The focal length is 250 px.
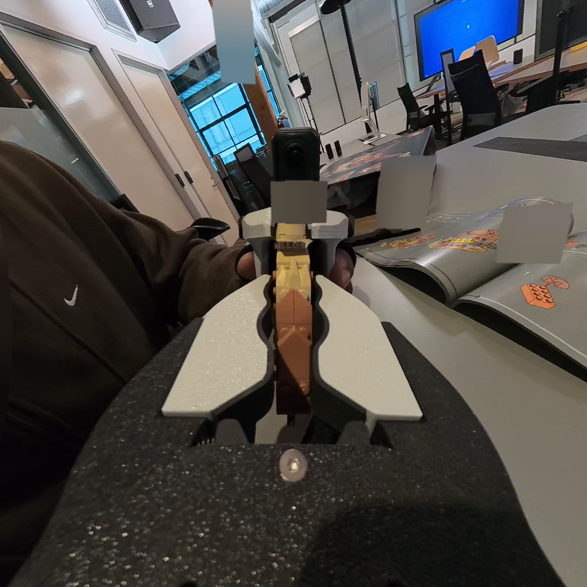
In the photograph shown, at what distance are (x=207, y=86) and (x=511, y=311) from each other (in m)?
5.801

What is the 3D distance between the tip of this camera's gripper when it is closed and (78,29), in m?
3.638

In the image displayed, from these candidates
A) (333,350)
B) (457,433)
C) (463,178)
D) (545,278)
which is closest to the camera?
(457,433)

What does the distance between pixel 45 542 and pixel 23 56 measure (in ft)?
10.139

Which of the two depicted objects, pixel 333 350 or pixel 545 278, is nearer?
pixel 333 350

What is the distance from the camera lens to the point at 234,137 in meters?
4.987

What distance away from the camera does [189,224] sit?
3.036 metres

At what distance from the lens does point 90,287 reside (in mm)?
272

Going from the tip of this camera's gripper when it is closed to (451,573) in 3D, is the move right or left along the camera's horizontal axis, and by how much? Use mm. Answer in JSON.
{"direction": "right", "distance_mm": 25}

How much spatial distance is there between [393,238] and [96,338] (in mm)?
385

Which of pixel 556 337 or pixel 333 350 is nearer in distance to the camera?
pixel 333 350

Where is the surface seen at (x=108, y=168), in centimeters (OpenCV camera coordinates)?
(-162.7, -109.7, 216.8)

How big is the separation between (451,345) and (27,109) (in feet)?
9.498

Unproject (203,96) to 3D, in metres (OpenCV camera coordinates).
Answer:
(-1.637, -3.600, 4.493)

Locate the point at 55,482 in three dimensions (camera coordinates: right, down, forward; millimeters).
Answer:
(-196, 156, 203)

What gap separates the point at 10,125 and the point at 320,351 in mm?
2712

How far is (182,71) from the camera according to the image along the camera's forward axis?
3.807m

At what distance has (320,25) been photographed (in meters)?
4.614

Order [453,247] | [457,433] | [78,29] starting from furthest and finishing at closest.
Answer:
[78,29] → [453,247] → [457,433]

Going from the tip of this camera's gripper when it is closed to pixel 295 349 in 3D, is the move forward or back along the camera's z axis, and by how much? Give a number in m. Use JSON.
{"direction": "back", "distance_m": 0.041}

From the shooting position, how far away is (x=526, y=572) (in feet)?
0.135

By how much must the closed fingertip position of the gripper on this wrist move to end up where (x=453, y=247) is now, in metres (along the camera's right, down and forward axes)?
(0.147, -0.034, 0.081)

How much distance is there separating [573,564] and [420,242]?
0.267 metres

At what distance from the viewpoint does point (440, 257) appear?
22.4 centimetres

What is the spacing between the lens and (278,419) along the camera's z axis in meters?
0.194

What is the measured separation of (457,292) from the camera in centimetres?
20.8

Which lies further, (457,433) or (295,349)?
(295,349)
